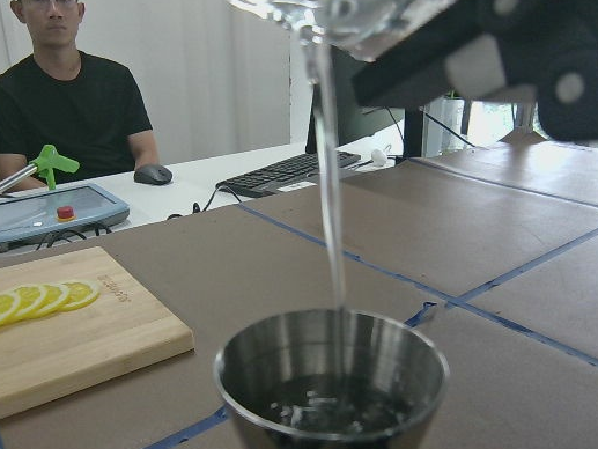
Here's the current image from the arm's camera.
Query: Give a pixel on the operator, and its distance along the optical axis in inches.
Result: <67, 94>, 63.9 inches
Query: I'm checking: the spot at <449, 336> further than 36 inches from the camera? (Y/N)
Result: N
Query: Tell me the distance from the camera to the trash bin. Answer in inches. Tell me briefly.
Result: No trash bin in view, so I can't say.
